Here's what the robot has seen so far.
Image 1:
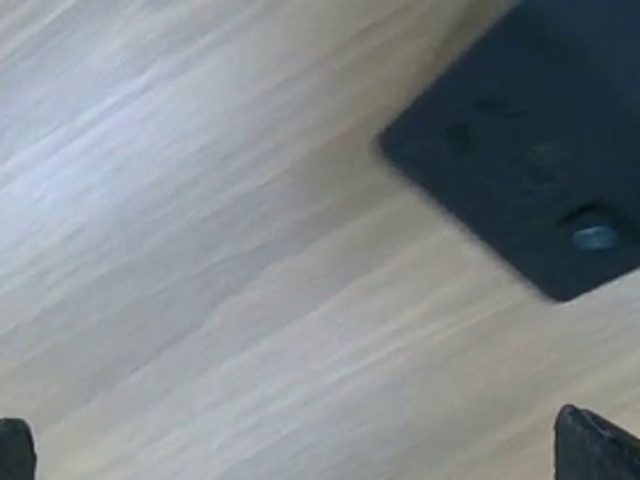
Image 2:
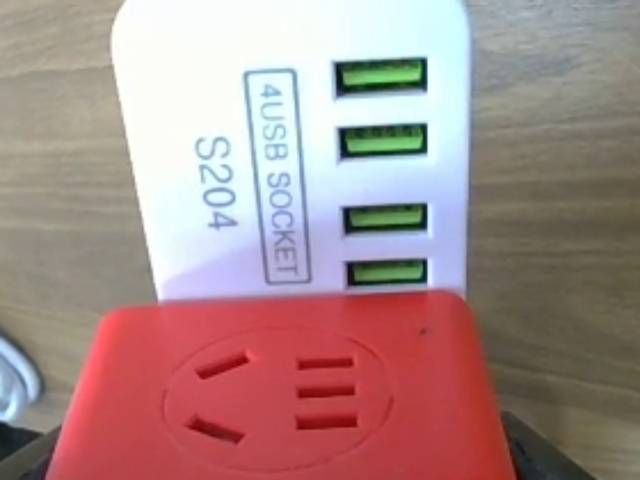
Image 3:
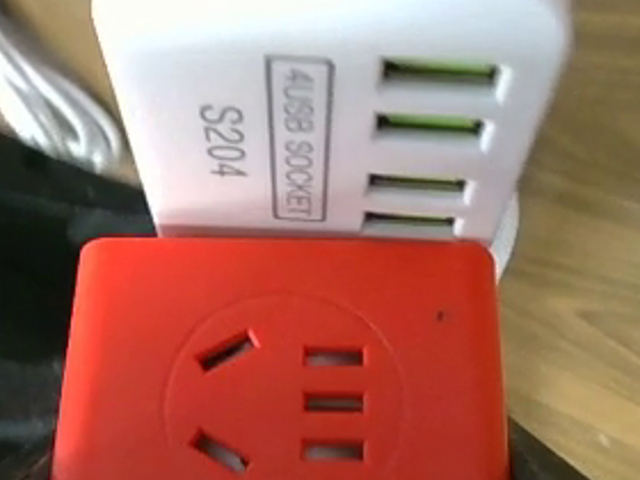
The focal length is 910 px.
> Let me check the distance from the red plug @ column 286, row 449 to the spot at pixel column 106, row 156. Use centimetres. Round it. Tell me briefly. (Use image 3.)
37 cm
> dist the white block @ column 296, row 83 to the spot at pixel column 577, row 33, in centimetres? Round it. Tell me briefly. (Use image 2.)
It's about 12 cm.
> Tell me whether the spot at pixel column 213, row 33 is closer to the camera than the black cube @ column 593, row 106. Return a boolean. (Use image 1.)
False
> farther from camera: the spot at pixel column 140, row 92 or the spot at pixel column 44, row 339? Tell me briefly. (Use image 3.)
the spot at pixel column 44, row 339
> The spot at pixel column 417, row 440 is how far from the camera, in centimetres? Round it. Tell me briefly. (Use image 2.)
11 cm.
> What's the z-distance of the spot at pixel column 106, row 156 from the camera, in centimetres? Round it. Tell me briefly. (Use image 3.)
Its depth is about 45 cm.
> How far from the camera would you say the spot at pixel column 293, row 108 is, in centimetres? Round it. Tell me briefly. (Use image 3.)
The spot at pixel column 293, row 108 sits about 9 cm away.
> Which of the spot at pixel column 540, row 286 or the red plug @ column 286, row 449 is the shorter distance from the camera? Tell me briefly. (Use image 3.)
The red plug @ column 286, row 449 is closer to the camera.
